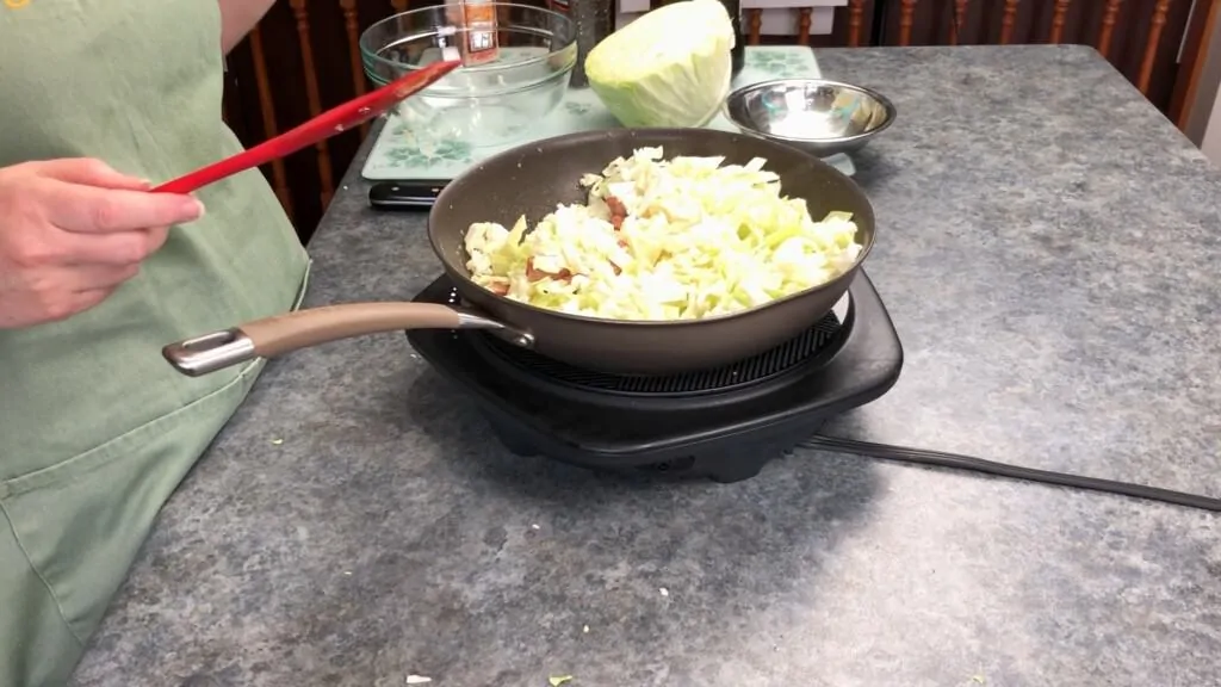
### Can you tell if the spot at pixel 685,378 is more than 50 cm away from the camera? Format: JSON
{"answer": true}

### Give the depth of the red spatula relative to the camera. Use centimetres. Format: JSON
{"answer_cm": 89.1}

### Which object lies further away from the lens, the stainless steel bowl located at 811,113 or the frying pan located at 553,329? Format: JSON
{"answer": "stainless steel bowl"}

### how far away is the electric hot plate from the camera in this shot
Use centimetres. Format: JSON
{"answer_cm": 97.5}

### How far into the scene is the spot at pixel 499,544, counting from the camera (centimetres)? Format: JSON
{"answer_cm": 96.2}

